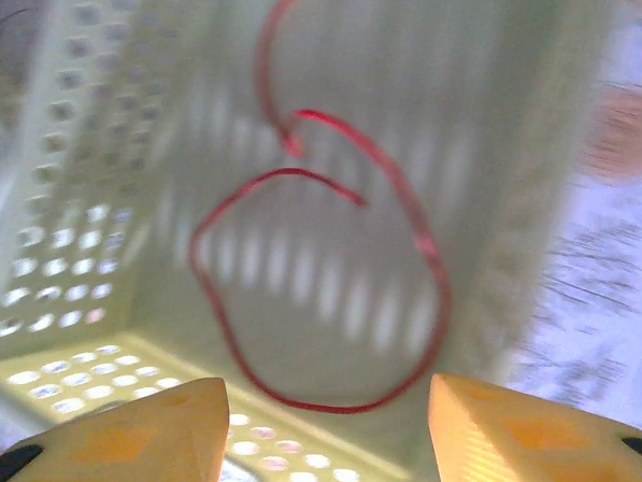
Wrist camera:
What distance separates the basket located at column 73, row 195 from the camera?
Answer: 8.3 in
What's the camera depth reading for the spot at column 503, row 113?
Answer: 7.5 in
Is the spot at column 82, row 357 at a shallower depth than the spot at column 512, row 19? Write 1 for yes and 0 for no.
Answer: 0
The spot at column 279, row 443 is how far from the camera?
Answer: 8.0 in
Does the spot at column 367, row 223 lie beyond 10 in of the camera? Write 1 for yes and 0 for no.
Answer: 0
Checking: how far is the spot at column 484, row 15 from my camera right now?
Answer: 7.6 in
